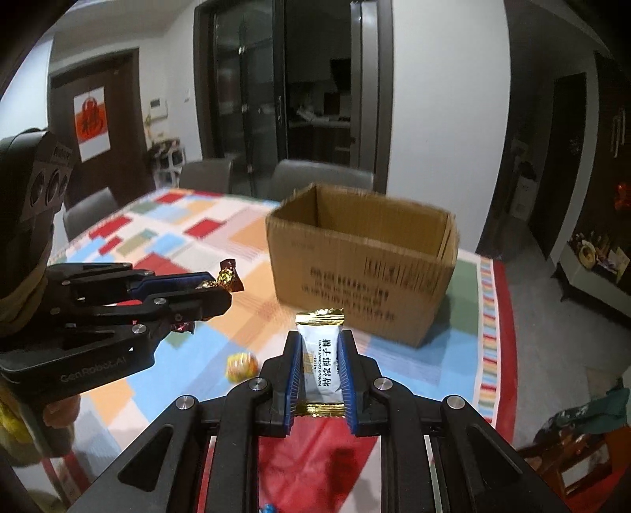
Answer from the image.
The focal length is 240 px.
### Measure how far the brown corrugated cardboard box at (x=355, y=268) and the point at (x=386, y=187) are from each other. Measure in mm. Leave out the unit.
1164

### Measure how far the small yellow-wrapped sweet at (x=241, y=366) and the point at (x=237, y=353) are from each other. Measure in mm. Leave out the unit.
39

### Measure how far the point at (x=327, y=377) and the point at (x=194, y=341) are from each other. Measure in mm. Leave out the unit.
295

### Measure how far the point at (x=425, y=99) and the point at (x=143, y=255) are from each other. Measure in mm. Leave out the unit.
1315

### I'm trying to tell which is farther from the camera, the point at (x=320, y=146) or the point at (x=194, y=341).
point at (x=320, y=146)

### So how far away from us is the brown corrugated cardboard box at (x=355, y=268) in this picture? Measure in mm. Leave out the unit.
275

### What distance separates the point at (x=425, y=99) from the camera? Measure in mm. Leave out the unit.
881

